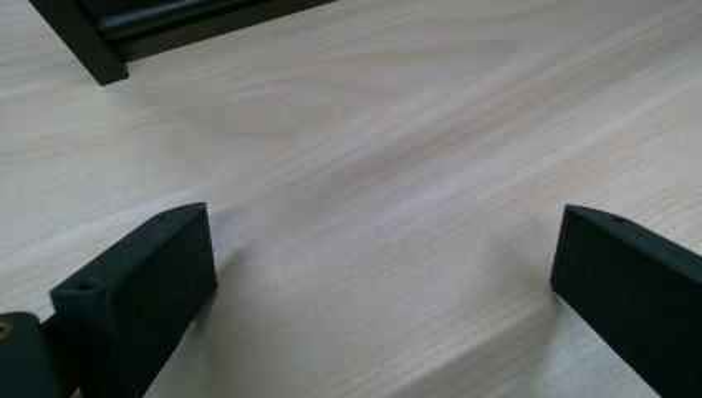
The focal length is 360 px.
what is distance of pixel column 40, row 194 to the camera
It's about 5.8 inches away.
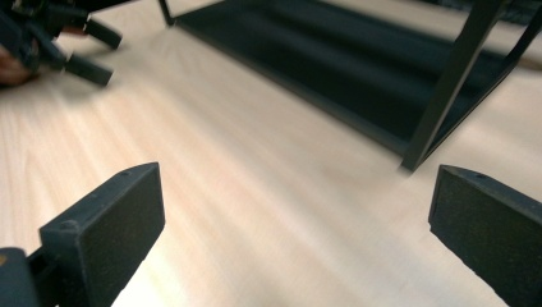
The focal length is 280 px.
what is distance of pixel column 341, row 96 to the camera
It's about 11.8 inches away.
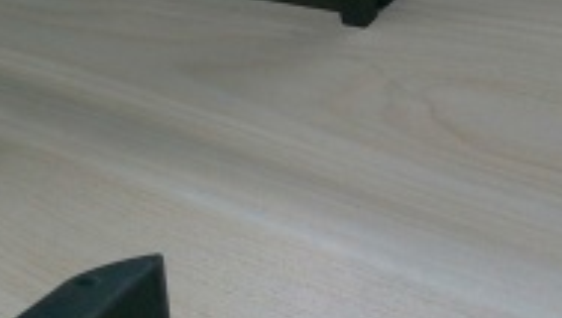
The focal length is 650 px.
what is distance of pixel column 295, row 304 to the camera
It's about 7.7 inches away.
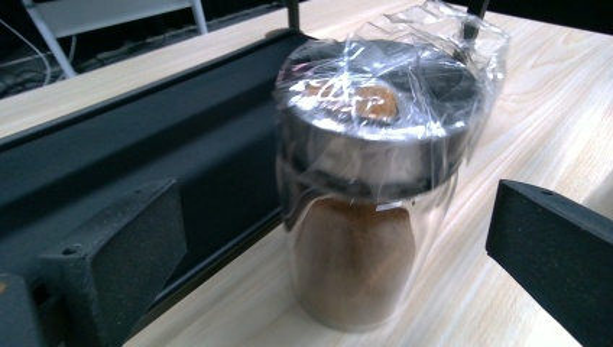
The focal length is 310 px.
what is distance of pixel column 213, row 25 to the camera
It's about 86.4 inches away.
